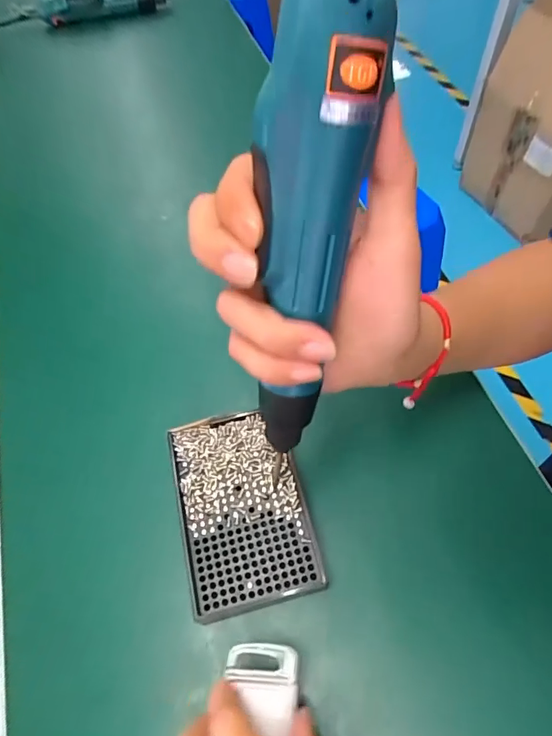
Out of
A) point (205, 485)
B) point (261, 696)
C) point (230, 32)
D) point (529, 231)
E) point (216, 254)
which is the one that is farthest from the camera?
point (529, 231)

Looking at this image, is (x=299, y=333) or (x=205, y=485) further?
(x=205, y=485)

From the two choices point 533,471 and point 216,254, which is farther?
point 533,471

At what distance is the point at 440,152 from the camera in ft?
5.391

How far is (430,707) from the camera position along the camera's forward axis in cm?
28.8

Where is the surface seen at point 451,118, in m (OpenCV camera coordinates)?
(0.623, -0.882, 1.636)

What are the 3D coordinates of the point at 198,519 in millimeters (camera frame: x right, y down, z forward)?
(-56, 110, 321)

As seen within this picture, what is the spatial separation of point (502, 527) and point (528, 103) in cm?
120.9

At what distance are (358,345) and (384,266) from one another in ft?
0.131

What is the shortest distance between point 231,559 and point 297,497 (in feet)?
0.204

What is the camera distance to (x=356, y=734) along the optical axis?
0.270 meters

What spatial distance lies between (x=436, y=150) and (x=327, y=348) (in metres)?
1.738

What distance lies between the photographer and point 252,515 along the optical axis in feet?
1.043

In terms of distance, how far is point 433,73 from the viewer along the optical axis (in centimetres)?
186.2

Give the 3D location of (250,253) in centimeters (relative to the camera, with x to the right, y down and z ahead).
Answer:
(-1.0, -4.4, 17.7)

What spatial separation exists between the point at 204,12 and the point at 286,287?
2.749 ft

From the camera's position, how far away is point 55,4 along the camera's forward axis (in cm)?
75.8

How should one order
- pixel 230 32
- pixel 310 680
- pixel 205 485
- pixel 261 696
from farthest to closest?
1. pixel 230 32
2. pixel 205 485
3. pixel 310 680
4. pixel 261 696

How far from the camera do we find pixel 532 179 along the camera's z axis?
1197mm

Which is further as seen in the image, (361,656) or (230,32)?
(230,32)

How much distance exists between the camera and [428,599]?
0.315 metres

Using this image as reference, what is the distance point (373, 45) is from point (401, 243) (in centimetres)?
7.1

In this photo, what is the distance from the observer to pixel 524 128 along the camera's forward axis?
1177 millimetres
